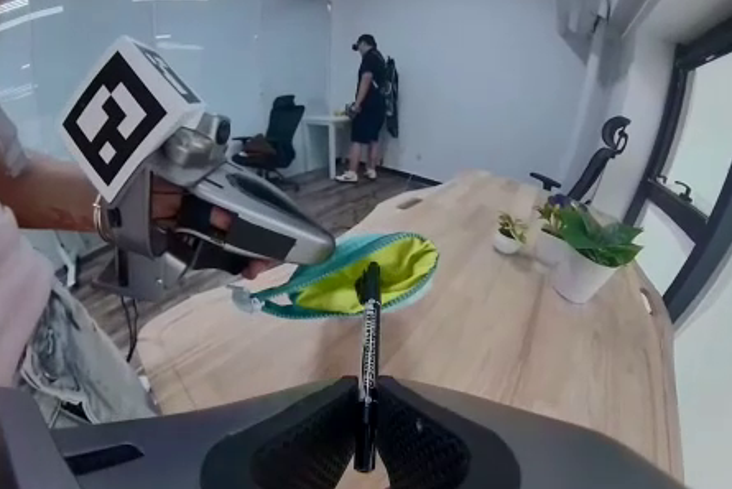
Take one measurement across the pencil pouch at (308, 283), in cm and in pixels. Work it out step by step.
Real span ~ 16.2 cm
Edges: (232, 298), (436, 260)
Span in pixels = sqrt((436 - 232)**2 + (298 - 260)**2) = 208 px
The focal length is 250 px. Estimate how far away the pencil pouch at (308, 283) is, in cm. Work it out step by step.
Distance = focal length * real span / span in pixels = 250 * 16.2 / 208 = 19.5 cm
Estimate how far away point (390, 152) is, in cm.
324.3
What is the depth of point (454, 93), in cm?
237.1
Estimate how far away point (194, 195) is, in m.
0.125
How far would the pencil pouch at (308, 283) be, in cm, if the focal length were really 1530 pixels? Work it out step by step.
Distance = focal length * real span / span in pixels = 1530 * 16.2 / 208 = 119.2 cm
